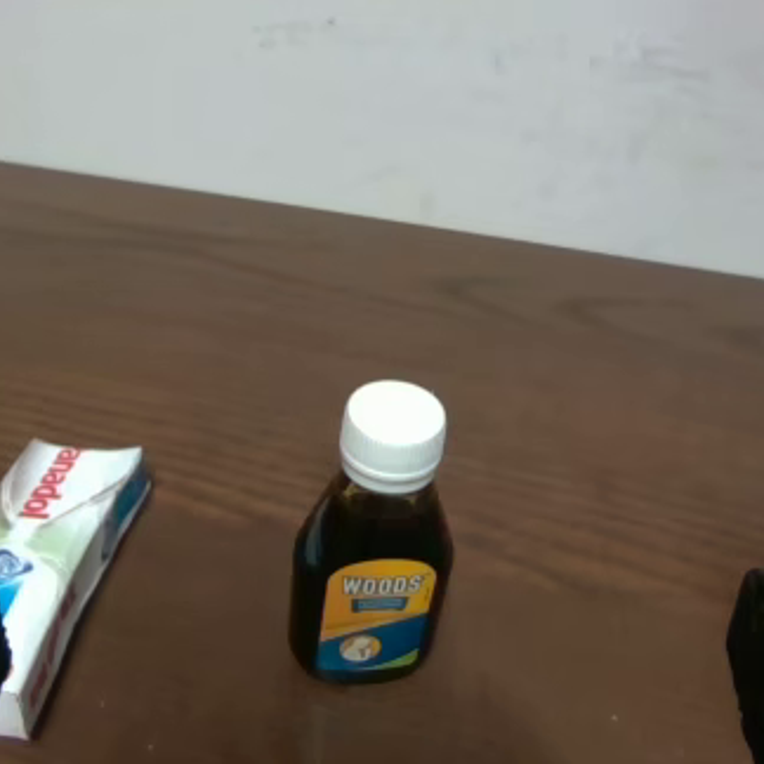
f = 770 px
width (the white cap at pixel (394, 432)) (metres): 0.03
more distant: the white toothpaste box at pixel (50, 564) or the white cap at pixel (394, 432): white toothpaste box
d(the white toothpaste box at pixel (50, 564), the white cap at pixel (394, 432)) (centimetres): 13
